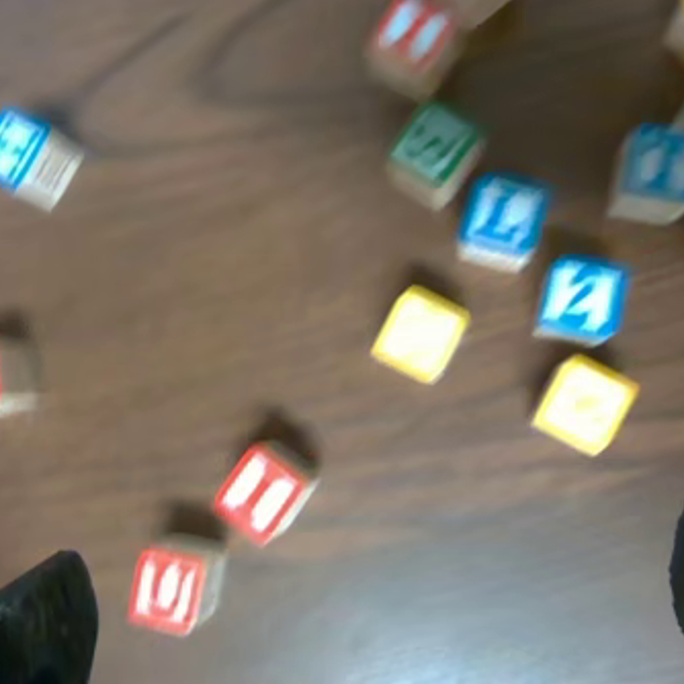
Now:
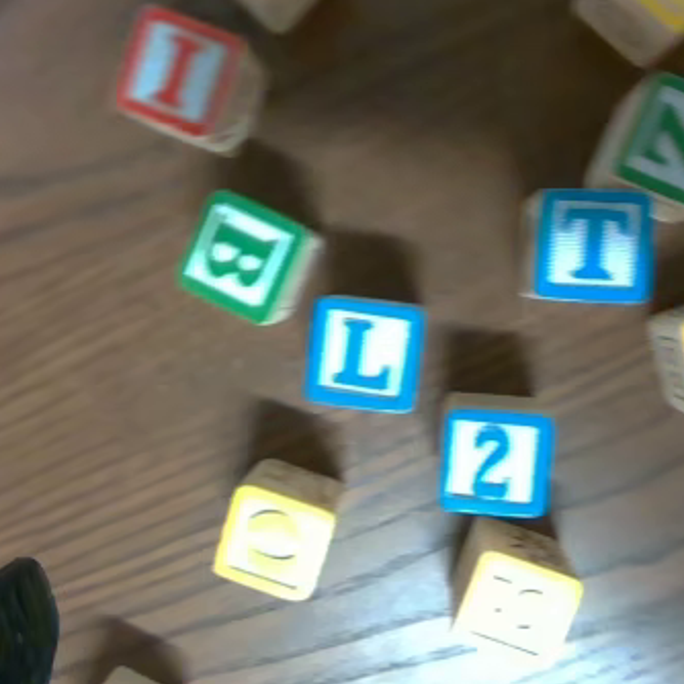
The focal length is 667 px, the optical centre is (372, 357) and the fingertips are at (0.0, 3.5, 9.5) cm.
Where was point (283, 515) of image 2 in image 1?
[428, 317]
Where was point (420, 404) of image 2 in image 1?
[530, 268]
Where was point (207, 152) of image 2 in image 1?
[408, 97]
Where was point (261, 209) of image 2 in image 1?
[450, 118]
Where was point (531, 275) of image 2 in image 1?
[620, 185]
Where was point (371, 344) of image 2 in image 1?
[508, 210]
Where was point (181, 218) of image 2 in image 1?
[384, 136]
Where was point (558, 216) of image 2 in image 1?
[648, 141]
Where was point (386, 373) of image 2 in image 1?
[512, 232]
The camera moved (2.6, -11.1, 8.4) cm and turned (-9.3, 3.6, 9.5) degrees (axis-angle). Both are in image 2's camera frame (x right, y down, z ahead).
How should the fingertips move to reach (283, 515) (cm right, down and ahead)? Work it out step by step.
In image 1: (428, 317)
Lens distortion: small
Without the rotation = (428, 317) rotated by (9.3, -3.6, -9.5) degrees = (370, 202)
Disparity in y = 202 − 515 = -313 px
Pixels from centre = 202 − 357 = -155 px
Depth = (focal length × move down − pixels from centre × move ahead) ÷ disparity = (667 × (-11.1) − (-155) × 8.4) ÷ (-313) = (-7403.7 − (-1302)) ÷ (-313) = -6101.7 ÷ (-313) = 19.5 cm
Right of the camera = (x − centre x) × depth ÷ focal length = (283 − 372) × 19.5 ÷ 667 = -2.6 cm
Down from the camera = (y − centre y) × depth ÷ focal length = (515 − 357) × 19.5 ÷ 667 = 4.6 cm
Offset = (right, down, depth) − fingertips = (-2.6, 4.6, 19.5) − (0.0, 3.5, 9.5) = (-2.6, 1.1, 10.0) cm
Between the fingers? no
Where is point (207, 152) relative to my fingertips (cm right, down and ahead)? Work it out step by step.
In image 1: (408, 97)
Lens distortion: small
Without the rotation = (408, 97) rotated by (9.3, -3.6, -9.5) degrees = (311, -36)
Disparity in y = -36 − 152 = -188 px
Pixels from centre = -36 − 357 = -393 px
Depth = (focal length × move down − pixels from centre × move ahead) ÷ disparity = (667 × (-11.1) − (-393) × 8.4) ÷ (-188) = (-7403.7 − (-3301.2)) ÷ (-188) = -4102.5 ÷ (-188) = 21.8 cm
Right of the camera = (x − centre x) × depth ÷ focal length = (207 − 372) × 21.8 ÷ 667 = -5.4 cm
Down from the camera = (y − centre y) × depth ÷ focal length = (152 − 357) × 21.8 ÷ 667 = -6.7 cm
Offset = (right, down, depth) − fingertips = (-5.4, -6.7, 21.8) − (0.0, 3.5, 9.5) = (-5.4, -10.2, 12.3) cm
Between the fingers? no
